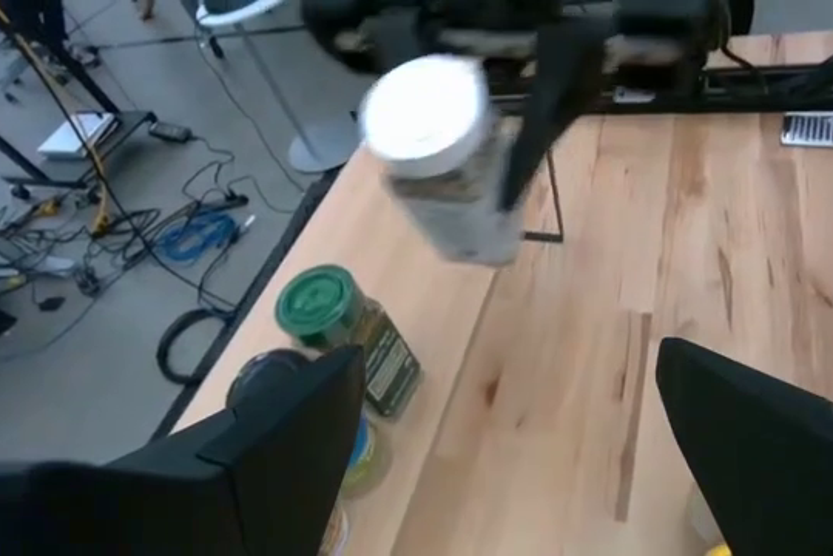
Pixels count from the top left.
Moving at the same steady speed straight from the camera, which could the gripper reach first, the green-lidded jar at column 329, row 315 or the white-capped jar at column 431, row 125?

the white-capped jar

To get the green-lidded jar at column 329, row 315 sharp after focusing on the white-capped jar at column 431, row 125, would the focus have to move closer in?

no

